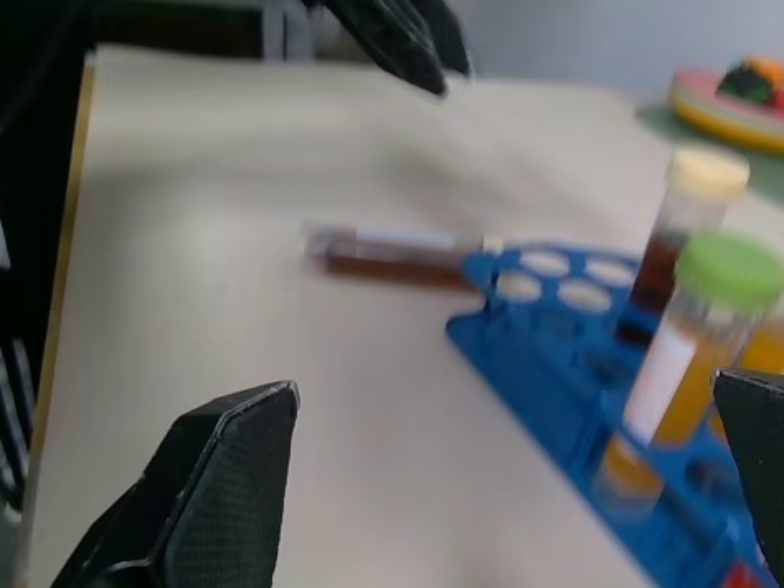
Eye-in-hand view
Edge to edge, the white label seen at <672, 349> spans 0.014 meters.
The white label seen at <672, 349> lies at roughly 0.225 meters from the camera.
